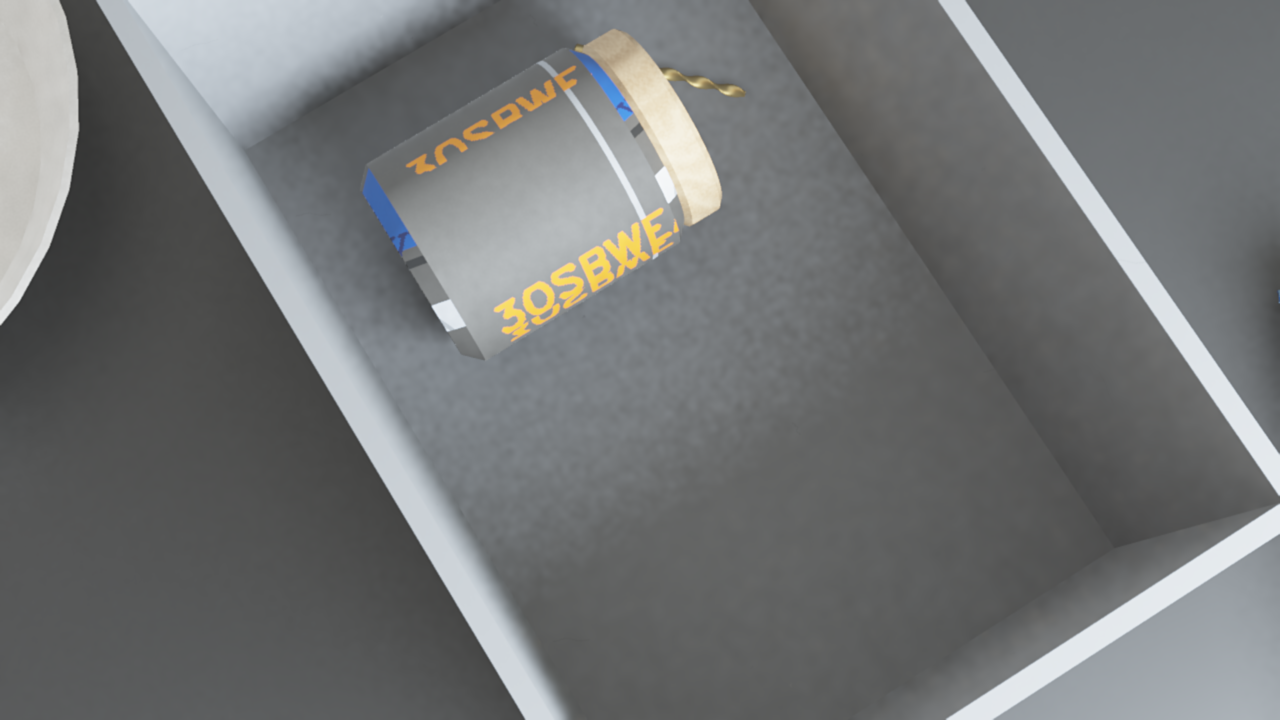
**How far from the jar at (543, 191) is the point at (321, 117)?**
Roughly 12.6 centimeters in a straight line.

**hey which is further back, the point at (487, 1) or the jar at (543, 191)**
My answer is the point at (487, 1).

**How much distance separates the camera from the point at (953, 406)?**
Close to 62.4 centimeters.

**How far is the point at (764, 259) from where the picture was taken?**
I'd say 63.4 centimeters.

